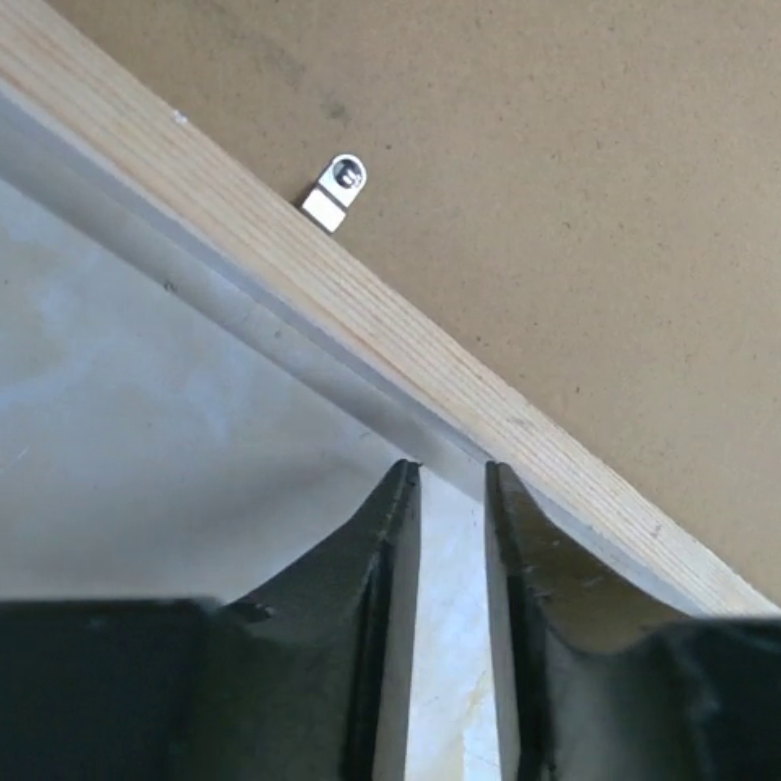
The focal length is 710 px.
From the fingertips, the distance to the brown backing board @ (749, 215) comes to five inches.
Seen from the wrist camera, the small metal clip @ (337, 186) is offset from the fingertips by one inch left.
